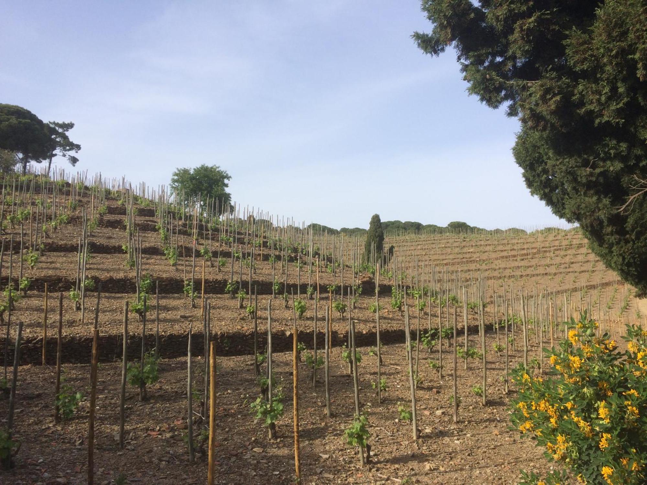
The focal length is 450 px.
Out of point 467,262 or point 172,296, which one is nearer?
point 172,296

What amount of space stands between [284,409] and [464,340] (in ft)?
21.3

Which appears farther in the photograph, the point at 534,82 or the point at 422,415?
the point at 534,82

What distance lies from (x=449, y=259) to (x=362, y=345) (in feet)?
64.4

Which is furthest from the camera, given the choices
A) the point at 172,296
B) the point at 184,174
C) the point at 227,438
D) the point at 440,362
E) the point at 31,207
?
the point at 184,174

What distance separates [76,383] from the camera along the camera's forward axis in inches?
273

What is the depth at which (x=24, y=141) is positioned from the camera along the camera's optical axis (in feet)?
116

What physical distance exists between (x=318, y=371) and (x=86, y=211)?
14.5m

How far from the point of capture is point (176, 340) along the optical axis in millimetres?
8945

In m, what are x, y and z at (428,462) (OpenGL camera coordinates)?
(1.15, -2.40, -4.89)

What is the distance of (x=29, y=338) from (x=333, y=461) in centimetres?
611

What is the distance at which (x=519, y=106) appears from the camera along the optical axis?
28.2 ft

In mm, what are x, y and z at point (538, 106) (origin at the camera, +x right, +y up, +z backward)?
(3874, 2450, -8078)

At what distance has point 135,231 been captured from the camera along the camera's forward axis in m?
17.5

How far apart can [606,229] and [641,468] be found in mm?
6678

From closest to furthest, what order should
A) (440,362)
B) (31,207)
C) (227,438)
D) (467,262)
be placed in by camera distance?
(227,438), (440,362), (31,207), (467,262)

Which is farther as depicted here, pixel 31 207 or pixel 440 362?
pixel 31 207

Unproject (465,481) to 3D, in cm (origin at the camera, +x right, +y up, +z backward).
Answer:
(142, -240, -448)

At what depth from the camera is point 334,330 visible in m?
10.6

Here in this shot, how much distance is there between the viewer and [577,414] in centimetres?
364

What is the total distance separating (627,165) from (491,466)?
619 centimetres

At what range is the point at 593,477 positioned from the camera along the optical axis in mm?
3648

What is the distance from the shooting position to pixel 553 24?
26.5 feet
